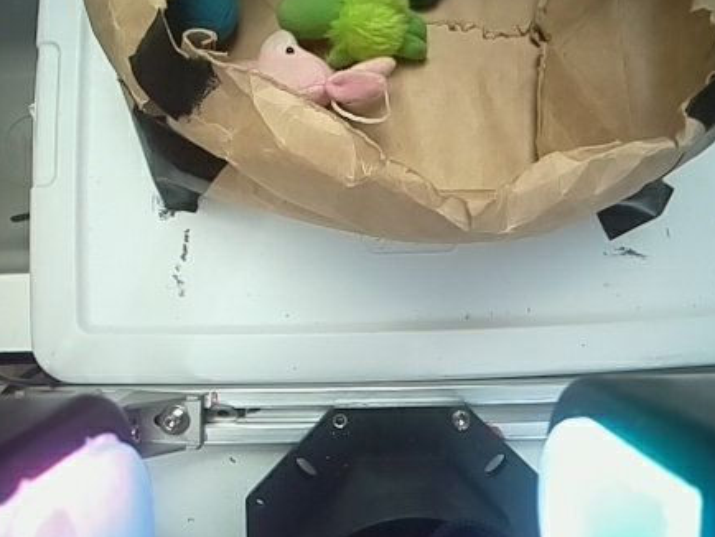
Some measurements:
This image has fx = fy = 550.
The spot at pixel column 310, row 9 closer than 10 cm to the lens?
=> no
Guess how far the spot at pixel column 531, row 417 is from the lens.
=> 28.5 cm
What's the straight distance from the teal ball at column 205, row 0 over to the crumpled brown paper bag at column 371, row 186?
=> 15.8 cm
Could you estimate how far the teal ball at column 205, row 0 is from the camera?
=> 25.4 cm
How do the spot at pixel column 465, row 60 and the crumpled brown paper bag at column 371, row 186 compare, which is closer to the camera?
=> the crumpled brown paper bag at column 371, row 186
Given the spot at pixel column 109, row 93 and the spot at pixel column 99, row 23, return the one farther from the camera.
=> the spot at pixel column 109, row 93
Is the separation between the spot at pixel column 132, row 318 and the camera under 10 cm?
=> no
